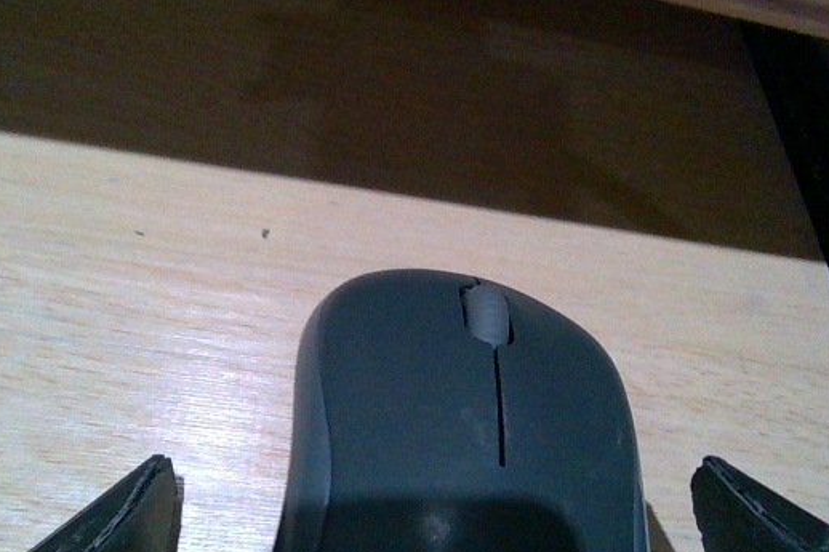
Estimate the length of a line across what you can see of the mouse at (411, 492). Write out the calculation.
Real span ≈ 5.1 cm
Opposite edges: (285, 492), (642, 492)
Span in the image = 642 - 285 = 357 px
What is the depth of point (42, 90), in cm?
14.7
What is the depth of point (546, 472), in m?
0.09
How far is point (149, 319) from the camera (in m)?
0.12
